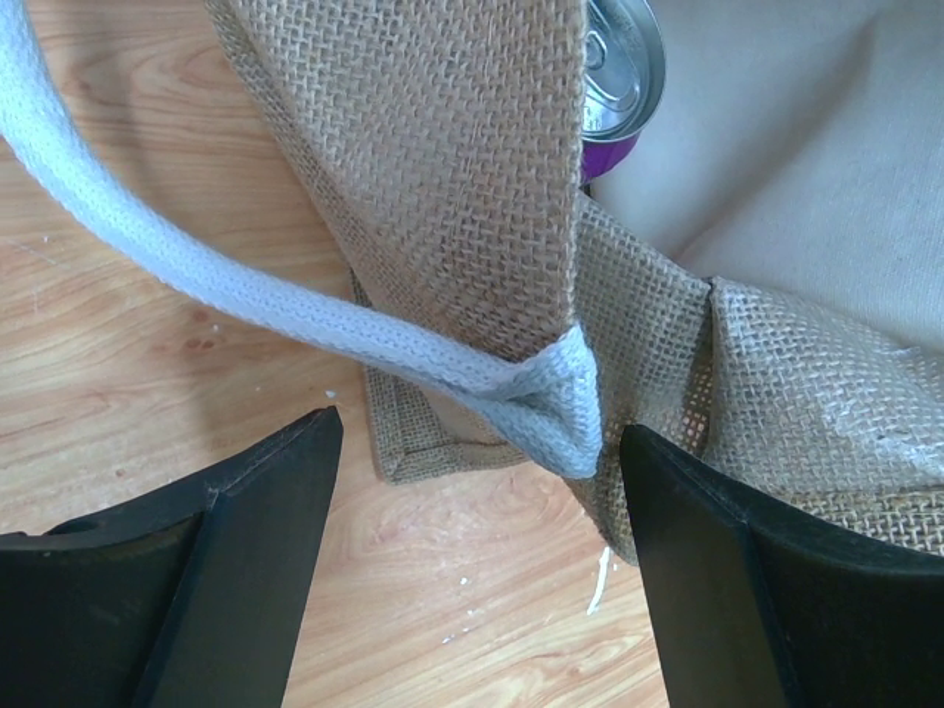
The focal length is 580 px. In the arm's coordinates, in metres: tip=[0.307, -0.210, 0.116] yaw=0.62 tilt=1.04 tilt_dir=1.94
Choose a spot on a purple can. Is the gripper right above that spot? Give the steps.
Purple can: pixel (624, 52)
Where the gripper would land: (384, 427)
Gap right in the image ≈ 0.038 m
Gap up in the image ≈ 0.110 m
Image right, in the arm's axes = (cos(yaw), sin(yaw)) = (cos(0.62), sin(0.62)) = (0.814, 0.581)
Image up, in the arm's axes = (-sin(yaw), cos(yaw)) = (-0.581, 0.814)
Move = gap right * image right + gap up * image up = 0.038 * (0.814, 0.581) + 0.110 * (-0.581, 0.814) = (-0.033, 0.112) m
New position = tip + move = (0.307, -0.210) + (-0.033, 0.112) = (0.274, -0.098) m
Distance to move = sqrt((-0.033)^2 + 0.112^2) = 0.117 m
Lined up (within 0.02 m)? 0.117 >= 0.02, so no
